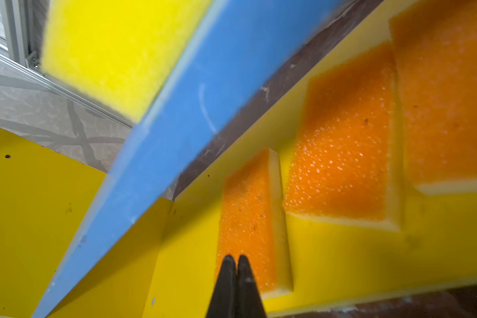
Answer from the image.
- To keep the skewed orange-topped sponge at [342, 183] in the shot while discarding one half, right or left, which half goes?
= left
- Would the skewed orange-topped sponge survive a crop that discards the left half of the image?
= yes
